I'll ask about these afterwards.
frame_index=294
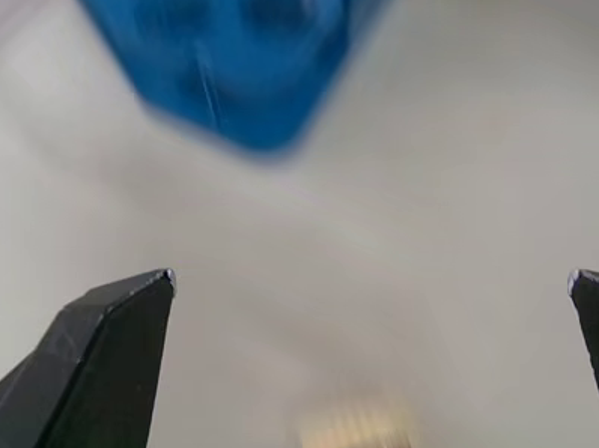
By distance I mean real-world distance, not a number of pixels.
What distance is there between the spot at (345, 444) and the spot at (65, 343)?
12.4 cm.
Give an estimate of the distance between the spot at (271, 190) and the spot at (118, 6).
8.5 cm.
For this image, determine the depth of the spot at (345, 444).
17.5 cm.
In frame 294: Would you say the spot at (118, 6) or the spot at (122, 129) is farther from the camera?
The spot at (122, 129).
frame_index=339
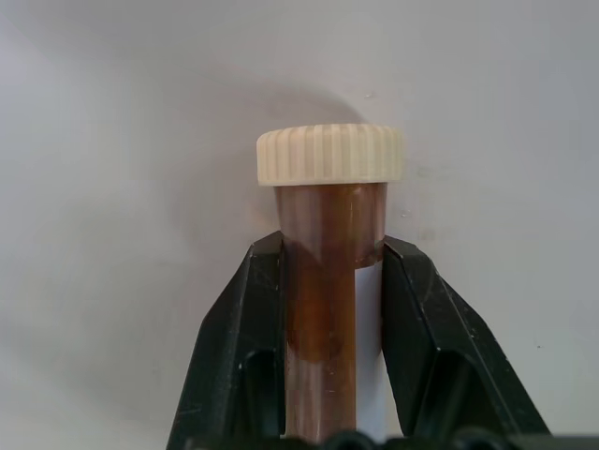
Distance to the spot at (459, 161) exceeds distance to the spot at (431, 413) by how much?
4.1 cm.
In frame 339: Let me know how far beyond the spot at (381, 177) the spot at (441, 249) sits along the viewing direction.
3.4 cm.
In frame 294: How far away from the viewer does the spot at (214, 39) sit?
21.0 cm.
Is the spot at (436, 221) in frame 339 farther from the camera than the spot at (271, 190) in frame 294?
No.
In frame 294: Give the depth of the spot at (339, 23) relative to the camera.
22.3 cm.
